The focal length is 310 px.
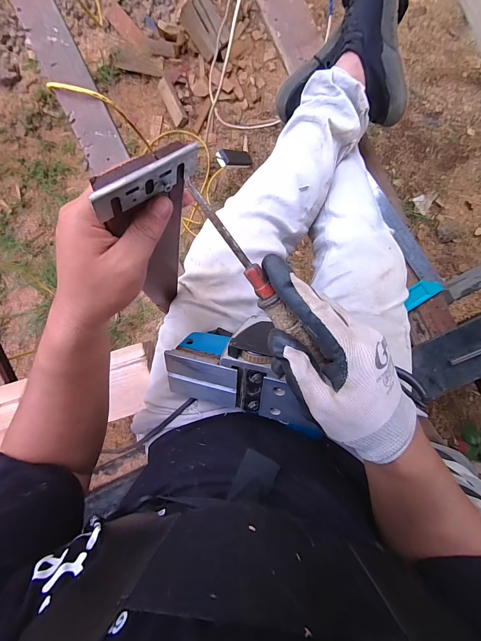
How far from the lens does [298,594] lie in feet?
0.591

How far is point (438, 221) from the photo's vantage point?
1.436m

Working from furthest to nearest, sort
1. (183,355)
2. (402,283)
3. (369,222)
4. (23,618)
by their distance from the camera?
1. (369,222)
2. (402,283)
3. (183,355)
4. (23,618)

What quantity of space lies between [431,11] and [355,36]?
148.2cm

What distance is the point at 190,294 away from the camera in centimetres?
42.1

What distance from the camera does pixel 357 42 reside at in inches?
19.21

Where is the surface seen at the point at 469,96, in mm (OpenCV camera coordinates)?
(1056, -1033, 1409)

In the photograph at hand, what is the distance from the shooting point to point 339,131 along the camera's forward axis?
494 mm

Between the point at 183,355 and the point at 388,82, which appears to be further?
the point at 388,82

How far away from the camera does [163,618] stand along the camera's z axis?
0.547 feet

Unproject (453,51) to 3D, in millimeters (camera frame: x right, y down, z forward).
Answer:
(970, -1223, 1391)

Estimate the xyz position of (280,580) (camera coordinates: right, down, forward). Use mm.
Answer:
(24, 156, 183)

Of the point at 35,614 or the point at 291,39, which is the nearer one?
the point at 35,614

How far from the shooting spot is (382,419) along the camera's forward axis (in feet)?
0.692

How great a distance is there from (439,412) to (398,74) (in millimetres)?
1442

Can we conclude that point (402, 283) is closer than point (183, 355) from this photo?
No

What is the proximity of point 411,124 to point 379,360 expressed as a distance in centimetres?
170.0

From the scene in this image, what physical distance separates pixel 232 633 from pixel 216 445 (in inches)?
7.25

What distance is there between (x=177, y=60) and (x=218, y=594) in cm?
189.3

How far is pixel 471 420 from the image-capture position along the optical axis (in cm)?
145.5

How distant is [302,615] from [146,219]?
0.264 metres

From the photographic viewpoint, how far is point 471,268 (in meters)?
1.391

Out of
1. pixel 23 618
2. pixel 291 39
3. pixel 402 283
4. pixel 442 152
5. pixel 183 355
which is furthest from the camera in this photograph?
pixel 442 152
